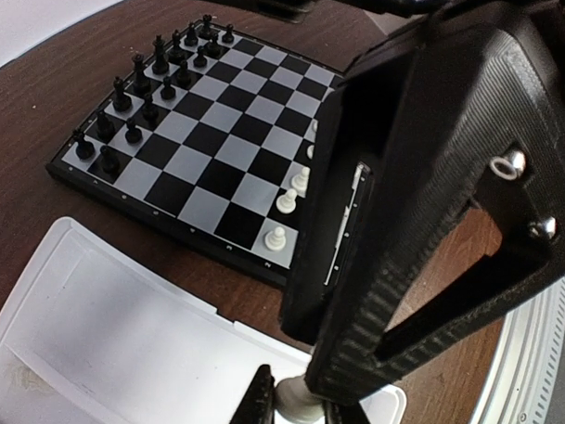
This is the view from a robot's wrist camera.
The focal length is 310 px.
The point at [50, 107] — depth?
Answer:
10.7 in
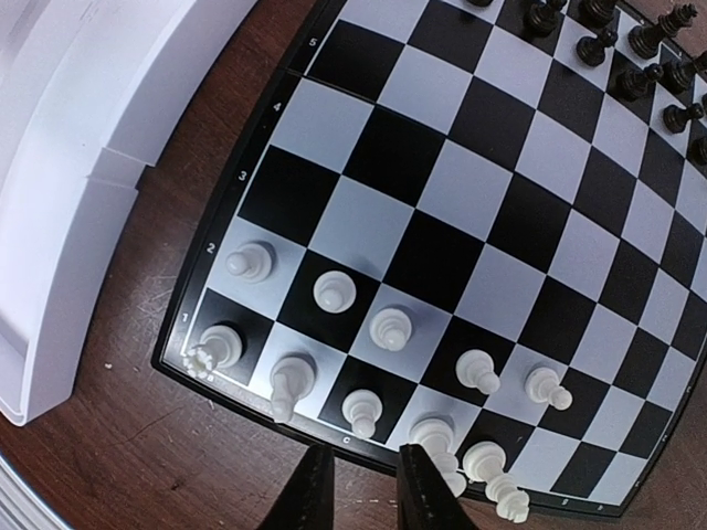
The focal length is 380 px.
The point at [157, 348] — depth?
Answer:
5.7 in
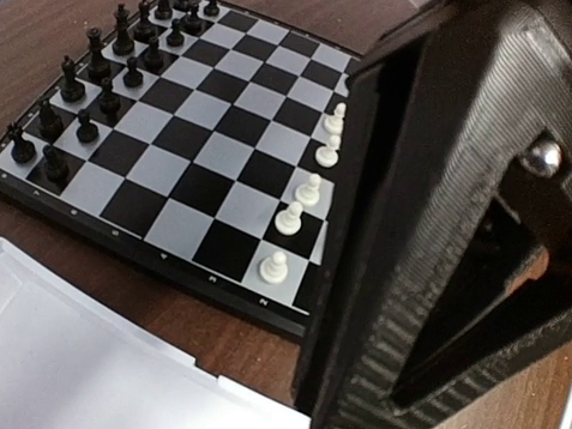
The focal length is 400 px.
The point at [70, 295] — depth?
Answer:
6.9 in
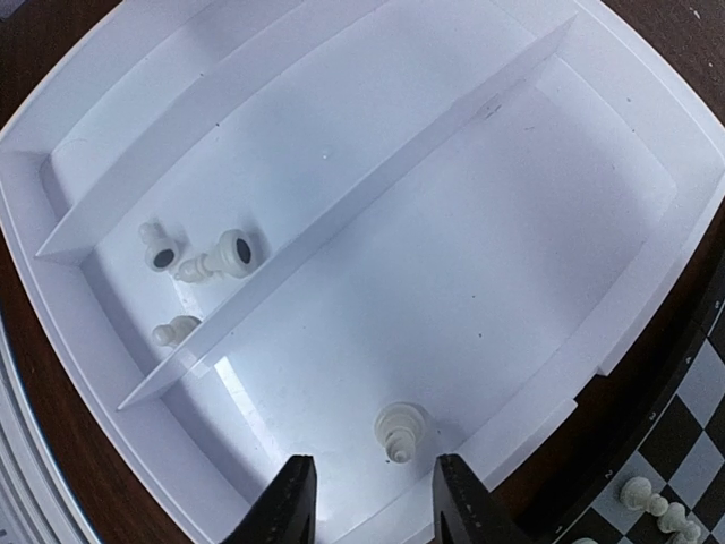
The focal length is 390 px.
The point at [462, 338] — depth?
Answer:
5.8 in
